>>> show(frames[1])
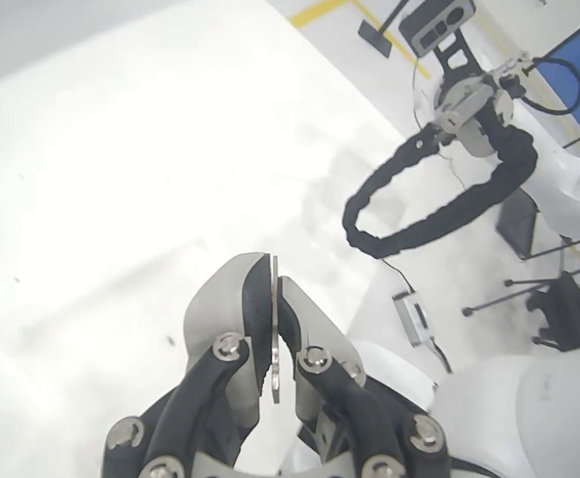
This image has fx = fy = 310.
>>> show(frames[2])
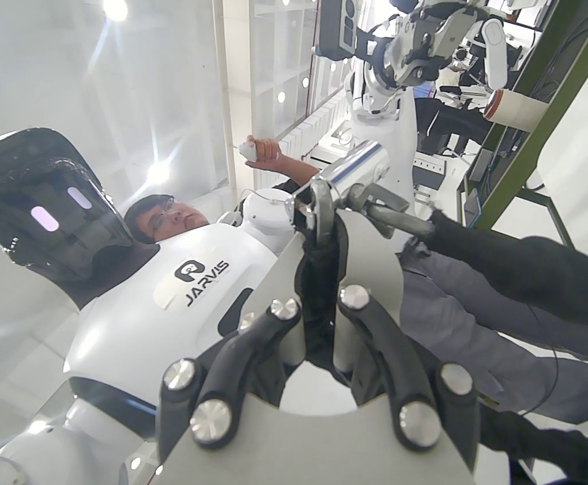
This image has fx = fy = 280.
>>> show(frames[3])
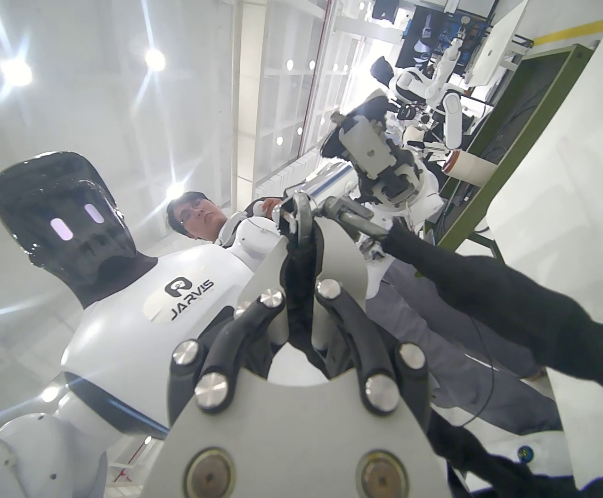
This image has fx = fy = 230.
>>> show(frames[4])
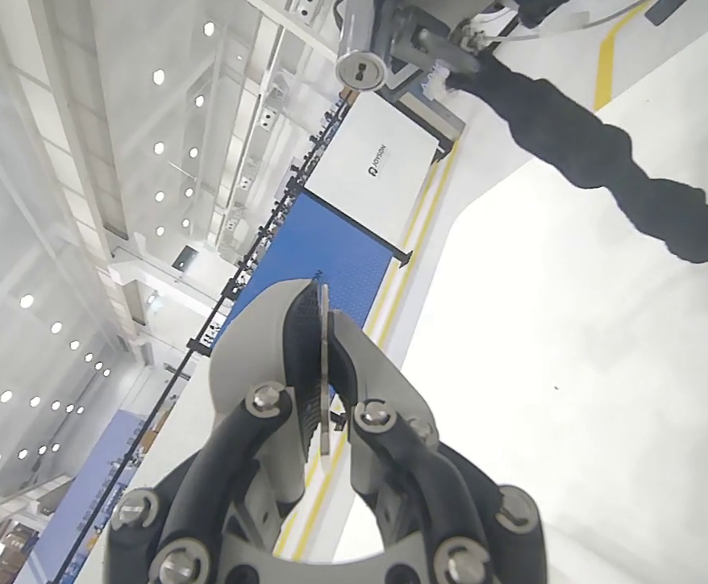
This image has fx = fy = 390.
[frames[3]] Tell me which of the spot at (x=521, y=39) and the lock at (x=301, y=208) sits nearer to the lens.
the lock at (x=301, y=208)
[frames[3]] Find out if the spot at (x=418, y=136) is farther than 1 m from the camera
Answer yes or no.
yes
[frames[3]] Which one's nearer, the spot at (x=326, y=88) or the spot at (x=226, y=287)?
the spot at (x=226, y=287)
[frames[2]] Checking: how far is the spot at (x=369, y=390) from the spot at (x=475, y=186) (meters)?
approximately 1.064 m
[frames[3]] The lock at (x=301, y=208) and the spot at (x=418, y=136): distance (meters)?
approximately 3.813 m
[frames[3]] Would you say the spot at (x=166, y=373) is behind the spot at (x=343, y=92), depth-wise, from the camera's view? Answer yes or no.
no
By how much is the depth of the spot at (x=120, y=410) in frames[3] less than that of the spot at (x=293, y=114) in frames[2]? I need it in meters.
5.989 m
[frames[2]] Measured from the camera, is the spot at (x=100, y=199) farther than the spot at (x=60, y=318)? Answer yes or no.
no
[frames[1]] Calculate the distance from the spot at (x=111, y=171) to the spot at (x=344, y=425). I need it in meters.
approximately 0.442 m
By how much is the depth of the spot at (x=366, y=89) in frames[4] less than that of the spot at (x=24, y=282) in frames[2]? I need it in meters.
3.008 m
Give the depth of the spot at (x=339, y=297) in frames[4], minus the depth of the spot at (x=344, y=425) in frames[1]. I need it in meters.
3.043 m
